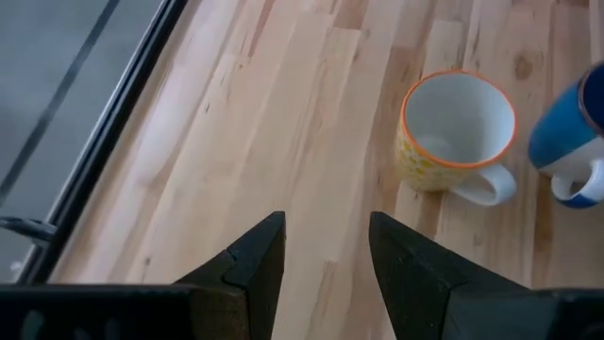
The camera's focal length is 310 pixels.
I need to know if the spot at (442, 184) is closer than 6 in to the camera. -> no
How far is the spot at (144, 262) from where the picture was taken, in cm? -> 34.3 cm
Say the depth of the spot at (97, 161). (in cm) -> 38.5 cm
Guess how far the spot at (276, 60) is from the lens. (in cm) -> 40.7 cm
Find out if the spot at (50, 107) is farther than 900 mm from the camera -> yes
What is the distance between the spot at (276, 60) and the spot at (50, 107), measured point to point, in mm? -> 1742 mm
